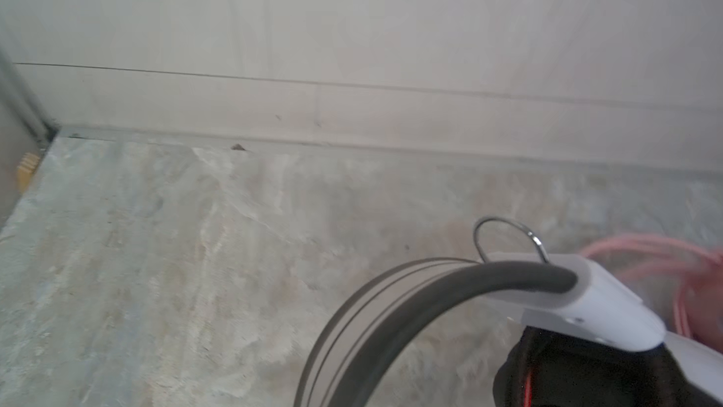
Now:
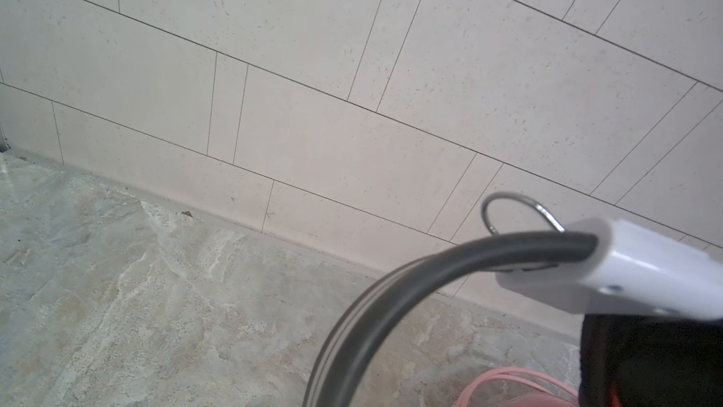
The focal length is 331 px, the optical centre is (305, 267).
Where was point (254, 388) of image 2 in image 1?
hidden
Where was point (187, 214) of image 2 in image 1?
[238, 148]
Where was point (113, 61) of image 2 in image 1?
[117, 1]
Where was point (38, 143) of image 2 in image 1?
[82, 114]
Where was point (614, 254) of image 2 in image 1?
moved
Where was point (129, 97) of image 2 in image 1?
[146, 38]
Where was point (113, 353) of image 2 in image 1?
[220, 305]
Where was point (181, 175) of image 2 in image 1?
[221, 107]
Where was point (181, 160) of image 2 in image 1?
[217, 91]
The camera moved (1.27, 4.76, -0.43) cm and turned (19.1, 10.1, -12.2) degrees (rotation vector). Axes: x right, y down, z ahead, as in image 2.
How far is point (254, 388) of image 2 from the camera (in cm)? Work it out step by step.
Match in image 1: hidden, so can't triangulate
Estimated depth: about 32.7 cm
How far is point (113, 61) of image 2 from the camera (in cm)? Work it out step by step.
Match in image 1: (117, 1)
Lens distortion: small, but non-square pixels can throw off triangulation
Estimated depth: about 40.3 cm
